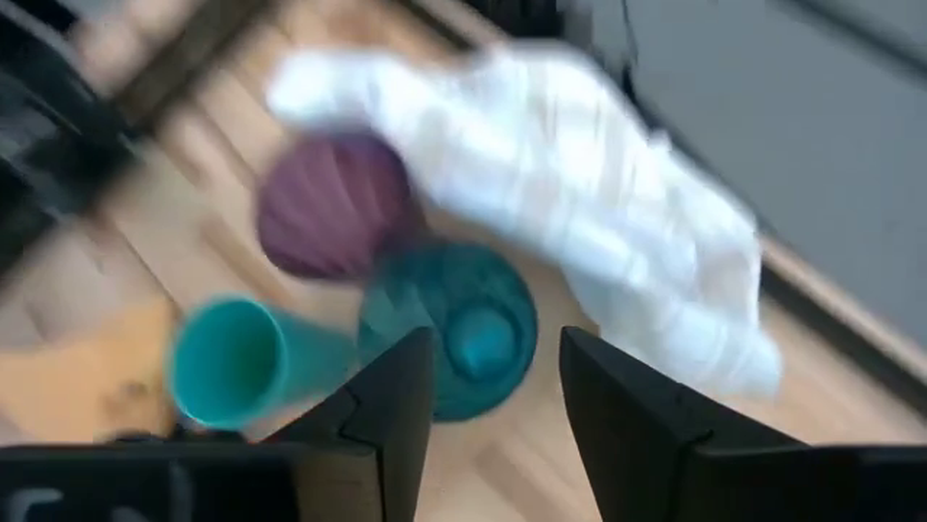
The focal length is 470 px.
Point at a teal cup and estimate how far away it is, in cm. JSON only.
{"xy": [258, 360], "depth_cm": 34.2}
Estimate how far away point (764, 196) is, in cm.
49.4
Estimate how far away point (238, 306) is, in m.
0.291
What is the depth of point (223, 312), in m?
0.294
